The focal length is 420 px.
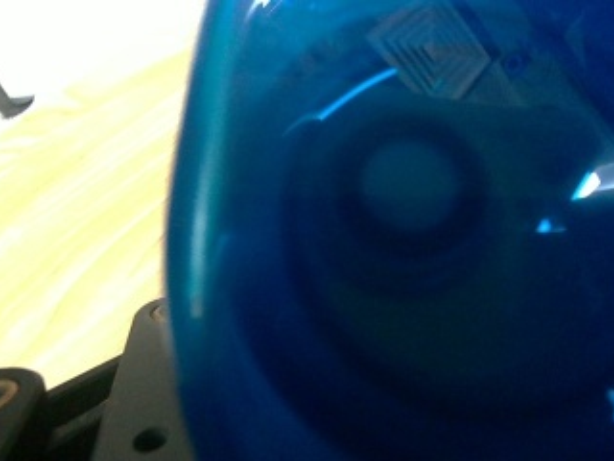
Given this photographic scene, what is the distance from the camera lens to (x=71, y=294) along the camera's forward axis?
21.5 centimetres

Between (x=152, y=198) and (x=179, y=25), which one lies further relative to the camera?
(x=179, y=25)

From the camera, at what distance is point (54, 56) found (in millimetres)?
1157

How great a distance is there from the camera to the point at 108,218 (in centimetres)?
23.2

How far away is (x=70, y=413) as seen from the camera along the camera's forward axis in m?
0.06

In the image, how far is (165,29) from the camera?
291 millimetres

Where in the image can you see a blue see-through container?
(434, 231)

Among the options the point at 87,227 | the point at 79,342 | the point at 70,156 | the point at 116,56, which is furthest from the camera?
the point at 116,56

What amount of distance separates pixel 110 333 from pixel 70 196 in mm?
88

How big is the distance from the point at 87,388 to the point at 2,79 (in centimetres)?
140.8

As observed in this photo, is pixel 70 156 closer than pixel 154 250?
No

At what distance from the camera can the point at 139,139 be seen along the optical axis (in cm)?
25.3

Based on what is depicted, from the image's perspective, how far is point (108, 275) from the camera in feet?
0.71

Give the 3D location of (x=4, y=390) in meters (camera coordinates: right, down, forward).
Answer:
(-0.041, 0.022, 0.056)

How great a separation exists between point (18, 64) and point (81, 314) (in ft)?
4.20

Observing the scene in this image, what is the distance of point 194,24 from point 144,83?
5.9 cm

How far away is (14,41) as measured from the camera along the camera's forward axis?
1195 millimetres

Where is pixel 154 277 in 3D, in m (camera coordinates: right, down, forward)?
(-0.079, 0.024, 0.215)
